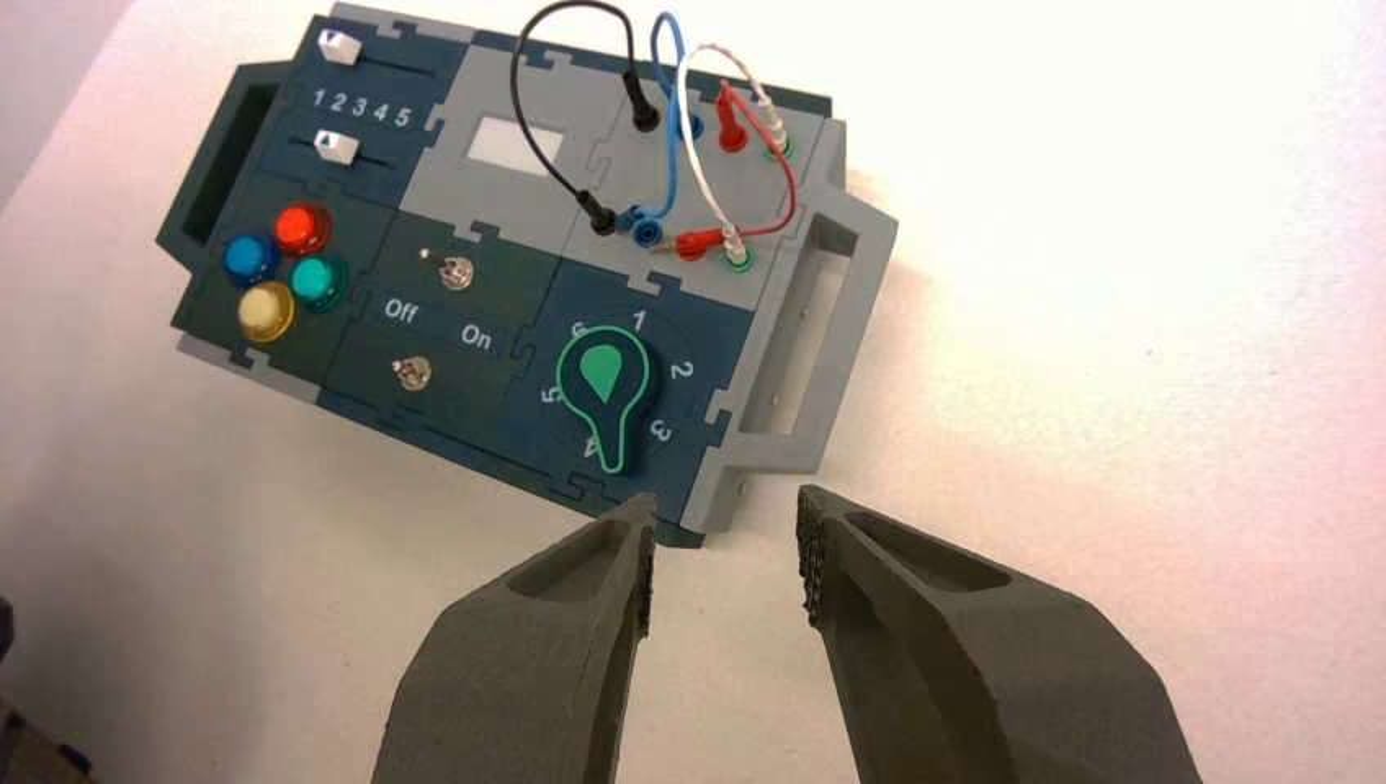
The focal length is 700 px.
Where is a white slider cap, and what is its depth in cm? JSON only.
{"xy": [339, 48], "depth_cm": 37.5}
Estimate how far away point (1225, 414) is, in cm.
33.8
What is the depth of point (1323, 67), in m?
0.359
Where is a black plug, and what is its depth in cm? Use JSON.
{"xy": [643, 110], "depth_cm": 32.8}
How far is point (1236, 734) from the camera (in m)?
0.312
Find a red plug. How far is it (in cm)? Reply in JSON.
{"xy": [734, 134], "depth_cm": 32.0}
